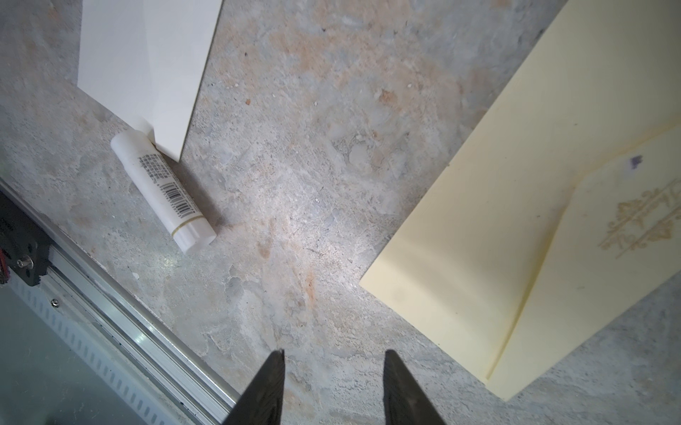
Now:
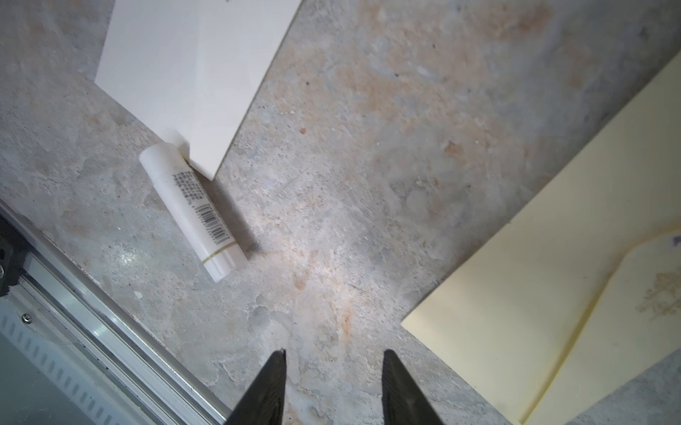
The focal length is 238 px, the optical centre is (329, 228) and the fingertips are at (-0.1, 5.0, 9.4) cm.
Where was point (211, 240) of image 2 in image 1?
[176, 214]
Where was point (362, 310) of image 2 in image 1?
[323, 273]
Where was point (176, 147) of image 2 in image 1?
[145, 134]
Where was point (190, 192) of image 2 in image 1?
[155, 172]
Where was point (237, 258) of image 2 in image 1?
[201, 229]
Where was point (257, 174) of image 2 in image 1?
[215, 150]
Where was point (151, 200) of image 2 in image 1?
[134, 188]
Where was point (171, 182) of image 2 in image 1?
[137, 165]
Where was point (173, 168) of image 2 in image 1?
[138, 151]
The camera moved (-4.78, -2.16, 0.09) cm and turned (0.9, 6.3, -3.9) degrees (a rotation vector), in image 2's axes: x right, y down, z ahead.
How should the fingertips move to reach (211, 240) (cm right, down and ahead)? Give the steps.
In image 1: (176, 214)
Lens distortion: small
Without the rotation = (176, 214) rotated by (-0.9, -6.3, 3.9) degrees = (138, 205)
Disparity in x = 138 - 211 = -73 px
Pixels from centre = 138 - 329 = -191 px
Depth = (focal length * move right - pixels from centre * move ahead) / disparity = (238 * (-4.78) - (-191) * 0.09) / (-73) = (-1137.64 - (-17.19)) / (-73) = -1120.45 / (-73) = 15.3 cm
Right of the camera = (x - centre x) * depth / focal length = (211 - 329) * 15.3 / 238 = -7.6 cm
Down from the camera = (y - centre y) * depth / focal length = (240 - 228) * 15.3 / 238 = 0.8 cm
Offset = (right, down, depth) - fingertips = (-7.6, 0.8, 15.3) - (-0.1, 5.0, 9.4) = (-7.5, -4.2, 5.9) cm
Is that point where the fingertips would close? no
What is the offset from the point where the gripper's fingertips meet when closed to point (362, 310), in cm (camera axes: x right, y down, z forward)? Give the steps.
In image 1: (323, 273)
Lens distortion: small
Without the rotation = (323, 273) rotated by (-0.9, -6.3, 3.9) degrees = (293, 276)
Disparity in x = 293 - 362 = -69 px
Pixels from centre = 293 - 329 = -36 px
Depth = (focal length * move right - pixels from centre * move ahead) / disparity = (238 * (-4.78) - (-36) * 0.09) / (-69) = (-1137.64 - (-3.24)) / (-69) = -1134.4 / (-69) = 16.4 cm
Right of the camera ≈ 2.3 cm
Down from the camera ≈ 5.3 cm
Offset = (right, down, depth) - fingertips = (2.3, 5.3, 16.4) - (-0.1, 5.0, 9.4) = (2.4, 0.3, 7.0) cm
Is that point where the fingertips would close? no
